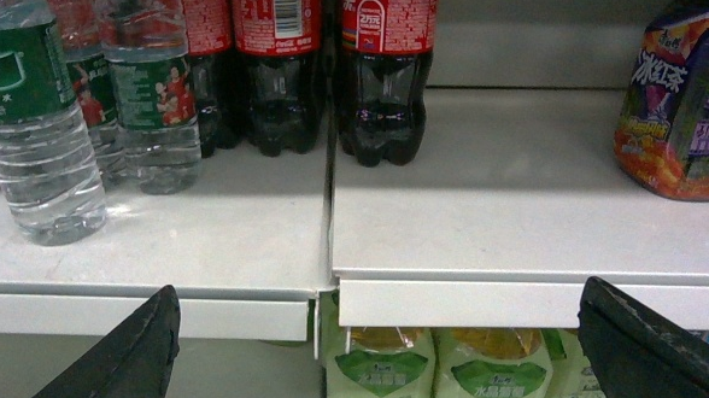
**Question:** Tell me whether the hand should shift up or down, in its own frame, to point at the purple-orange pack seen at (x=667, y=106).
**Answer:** You'd move down.

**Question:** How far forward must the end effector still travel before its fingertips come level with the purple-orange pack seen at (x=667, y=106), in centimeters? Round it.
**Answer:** 28cm forward.

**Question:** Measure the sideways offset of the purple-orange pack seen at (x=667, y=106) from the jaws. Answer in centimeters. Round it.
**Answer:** It comes to 24cm to the right.

